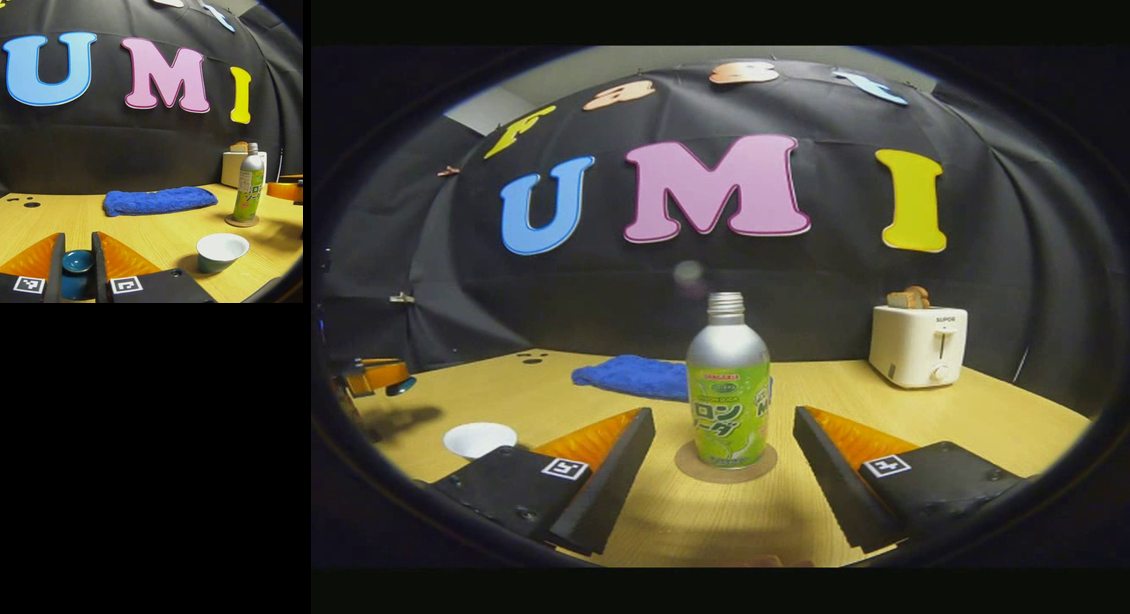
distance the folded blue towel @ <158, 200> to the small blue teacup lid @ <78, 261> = 0.439 m
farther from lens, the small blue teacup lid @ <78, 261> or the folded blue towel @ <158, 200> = the folded blue towel
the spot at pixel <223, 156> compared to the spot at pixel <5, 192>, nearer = the spot at pixel <5, 192>
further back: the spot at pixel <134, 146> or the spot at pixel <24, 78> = the spot at pixel <134, 146>
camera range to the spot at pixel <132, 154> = 0.617 m
